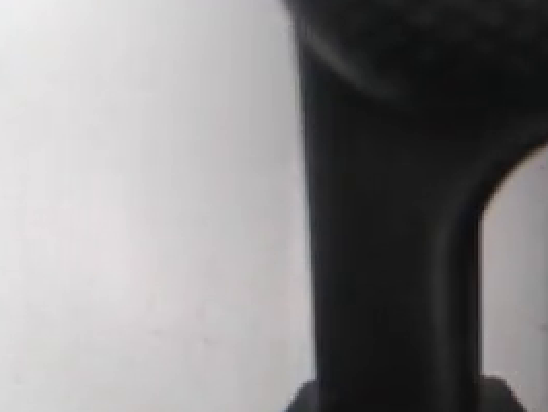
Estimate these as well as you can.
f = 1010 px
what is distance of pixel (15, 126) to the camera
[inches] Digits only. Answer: 6.8
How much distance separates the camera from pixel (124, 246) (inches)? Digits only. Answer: 6.7
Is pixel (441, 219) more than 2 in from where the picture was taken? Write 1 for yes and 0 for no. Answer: 1
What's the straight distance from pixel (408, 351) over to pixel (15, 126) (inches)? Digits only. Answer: 4.1
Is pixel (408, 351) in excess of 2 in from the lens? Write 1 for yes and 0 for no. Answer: 1
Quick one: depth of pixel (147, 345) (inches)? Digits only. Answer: 6.8
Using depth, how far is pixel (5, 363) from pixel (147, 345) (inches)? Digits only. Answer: 1.1
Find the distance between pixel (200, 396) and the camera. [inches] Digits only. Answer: 6.8
